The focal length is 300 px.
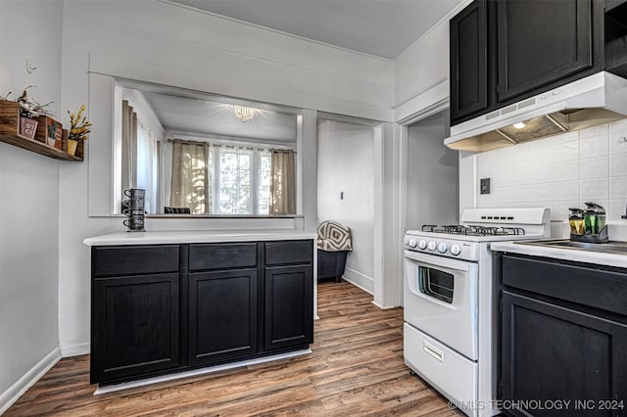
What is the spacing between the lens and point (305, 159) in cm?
286

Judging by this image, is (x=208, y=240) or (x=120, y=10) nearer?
(x=208, y=240)

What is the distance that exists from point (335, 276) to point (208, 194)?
7.99 feet

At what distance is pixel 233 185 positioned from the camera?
2.56 m

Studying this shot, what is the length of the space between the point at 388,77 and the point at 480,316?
2.68 m

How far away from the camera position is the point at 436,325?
1719 mm

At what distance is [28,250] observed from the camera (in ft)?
5.91

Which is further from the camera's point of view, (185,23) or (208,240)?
(185,23)

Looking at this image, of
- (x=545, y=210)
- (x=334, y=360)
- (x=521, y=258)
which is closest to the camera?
(x=521, y=258)

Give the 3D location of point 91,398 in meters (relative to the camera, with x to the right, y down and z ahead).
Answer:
(-1.25, 1.07, 1.66)

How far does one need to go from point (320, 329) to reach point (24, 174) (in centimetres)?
237

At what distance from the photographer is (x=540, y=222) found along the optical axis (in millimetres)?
1763

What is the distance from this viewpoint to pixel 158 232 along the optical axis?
7.25ft

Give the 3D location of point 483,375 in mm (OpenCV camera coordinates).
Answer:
(854, 839, 1483)

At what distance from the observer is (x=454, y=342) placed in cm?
159

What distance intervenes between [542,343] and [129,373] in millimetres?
2156

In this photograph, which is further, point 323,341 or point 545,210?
point 323,341

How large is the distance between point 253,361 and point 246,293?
493mm

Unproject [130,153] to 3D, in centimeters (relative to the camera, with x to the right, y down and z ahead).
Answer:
(-143, -43, 230)

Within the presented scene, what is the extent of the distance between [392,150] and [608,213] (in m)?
1.97

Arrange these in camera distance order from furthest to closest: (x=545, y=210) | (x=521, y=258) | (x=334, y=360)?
(x=334, y=360) → (x=545, y=210) → (x=521, y=258)

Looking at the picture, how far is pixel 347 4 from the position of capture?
7.93 feet

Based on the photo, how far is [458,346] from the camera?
5.13ft
